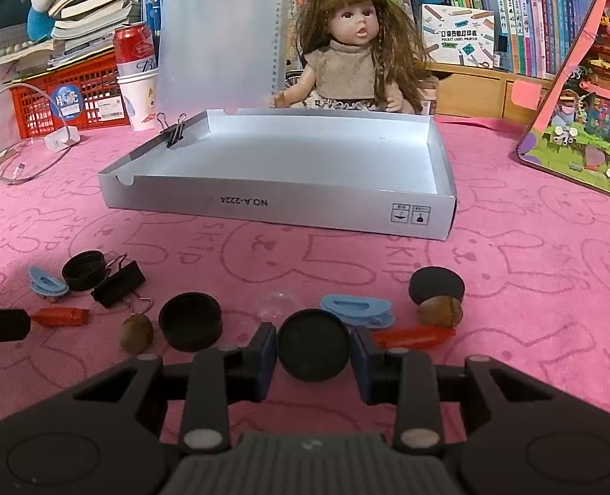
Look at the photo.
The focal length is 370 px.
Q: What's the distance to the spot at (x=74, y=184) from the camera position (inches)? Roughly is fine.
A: Close to 15 inches.
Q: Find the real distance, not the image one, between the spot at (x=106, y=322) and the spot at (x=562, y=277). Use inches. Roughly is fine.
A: It comes to 12 inches.
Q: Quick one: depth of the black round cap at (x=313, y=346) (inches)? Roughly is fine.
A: Roughly 5 inches.
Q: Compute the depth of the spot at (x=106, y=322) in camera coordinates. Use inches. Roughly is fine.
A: It's about 8 inches away.
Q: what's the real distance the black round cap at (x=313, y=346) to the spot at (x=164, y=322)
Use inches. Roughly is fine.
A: 4 inches
